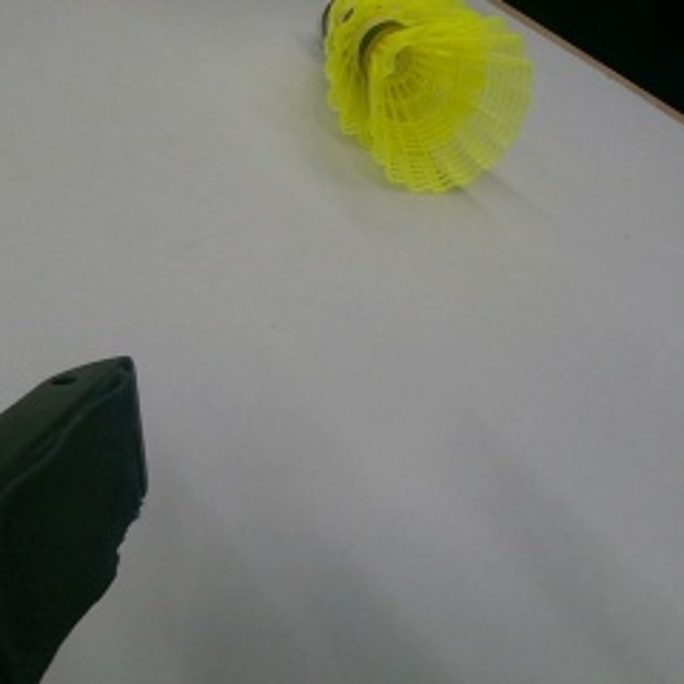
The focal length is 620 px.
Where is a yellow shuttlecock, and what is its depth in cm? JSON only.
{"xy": [426, 64], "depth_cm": 23.8}
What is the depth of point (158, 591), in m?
0.115
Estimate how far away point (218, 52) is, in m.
0.273
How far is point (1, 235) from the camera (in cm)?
16.3
